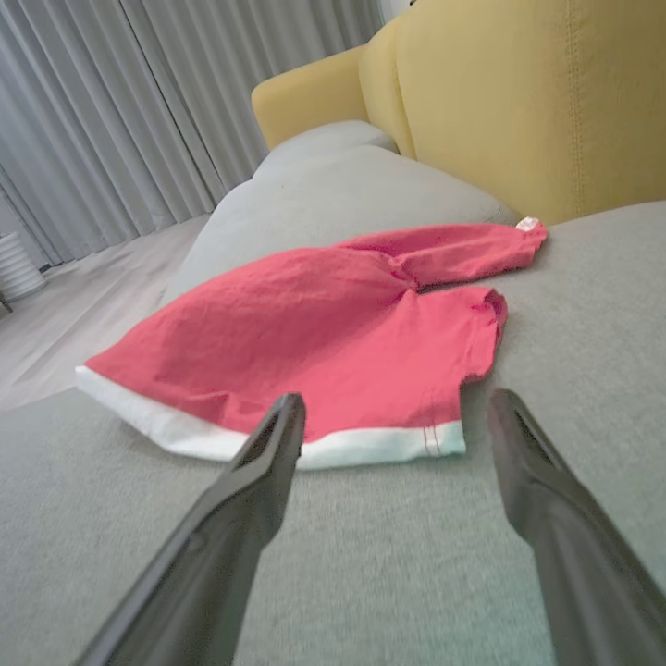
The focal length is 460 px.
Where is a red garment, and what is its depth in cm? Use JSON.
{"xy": [314, 325], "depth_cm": 29.8}
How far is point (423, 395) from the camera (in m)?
0.22
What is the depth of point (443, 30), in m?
0.80
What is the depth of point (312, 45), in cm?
304.1
